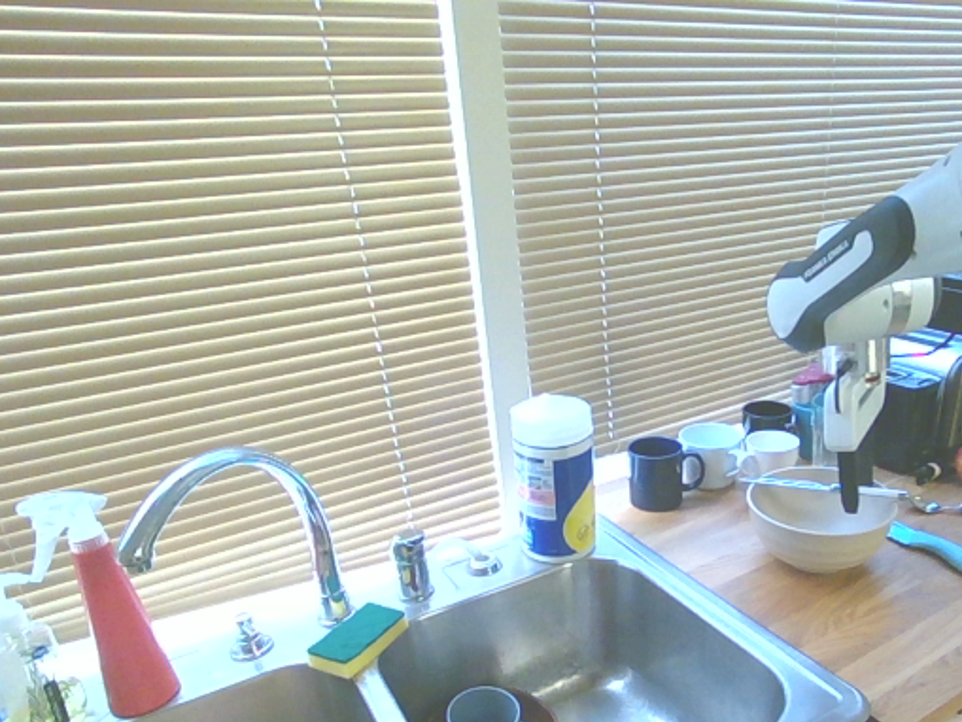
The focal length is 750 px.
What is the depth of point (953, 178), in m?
0.567
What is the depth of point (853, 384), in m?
0.855
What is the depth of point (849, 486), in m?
0.920
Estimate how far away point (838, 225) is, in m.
0.848
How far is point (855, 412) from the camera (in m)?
0.857
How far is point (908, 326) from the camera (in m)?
0.789
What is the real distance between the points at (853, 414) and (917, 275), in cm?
24.3
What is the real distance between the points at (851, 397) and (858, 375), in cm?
5.8
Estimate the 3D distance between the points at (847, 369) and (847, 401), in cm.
4.9
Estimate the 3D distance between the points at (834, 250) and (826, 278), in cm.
2.9
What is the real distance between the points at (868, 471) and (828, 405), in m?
0.187
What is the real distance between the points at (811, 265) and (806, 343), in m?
0.088
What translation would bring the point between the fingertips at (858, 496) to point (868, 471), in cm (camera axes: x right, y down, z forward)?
2.1, -3.1, 2.4
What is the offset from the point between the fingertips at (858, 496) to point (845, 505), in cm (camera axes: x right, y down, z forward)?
-3.0, 1.0, -3.7
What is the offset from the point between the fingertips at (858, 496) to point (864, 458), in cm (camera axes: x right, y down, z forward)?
1.5, -4.9, 2.1
